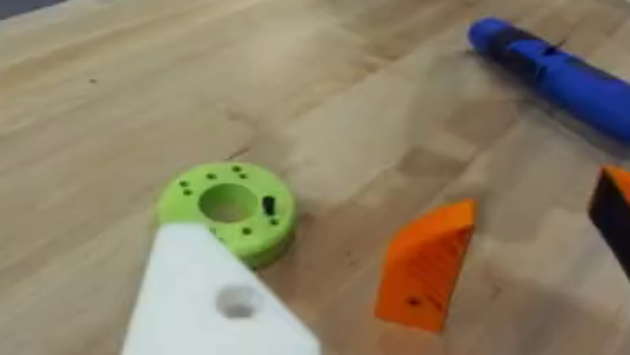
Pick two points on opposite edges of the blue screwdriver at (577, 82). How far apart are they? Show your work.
Actual size ≈ 4.1 cm
Edges: (564, 107), (588, 65)
Size in the image = sqrt((588 - 564)^2 + (107 - 65)^2) = 48 px
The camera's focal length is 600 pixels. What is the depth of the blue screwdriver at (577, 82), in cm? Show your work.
Distance = focal length * actual size / size in the image = 600 * 4.1 / 48 = 51.2 cm
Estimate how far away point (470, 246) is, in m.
0.41
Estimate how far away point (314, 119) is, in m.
0.51
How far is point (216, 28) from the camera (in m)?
0.62
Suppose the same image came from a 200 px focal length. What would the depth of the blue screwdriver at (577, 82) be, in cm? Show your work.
Distance = focal length * actual size / size in the image = 200 * 4.1 / 48 = 17.1 cm
